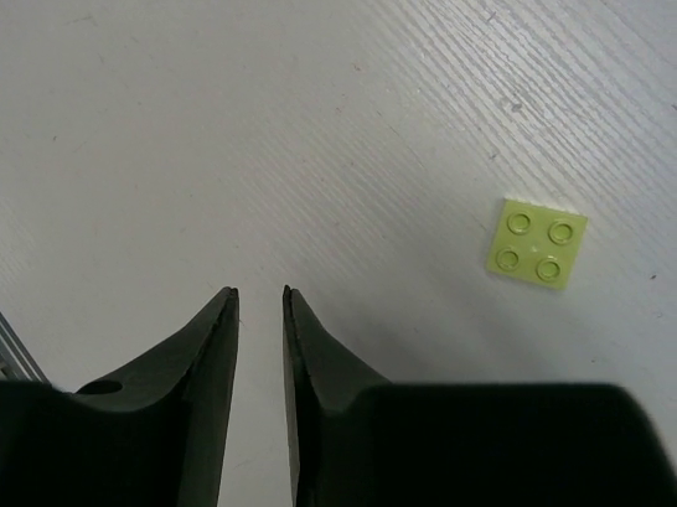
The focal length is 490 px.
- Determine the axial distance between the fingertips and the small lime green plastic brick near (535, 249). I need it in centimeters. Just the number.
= 4.4
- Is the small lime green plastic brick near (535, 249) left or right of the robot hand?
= right
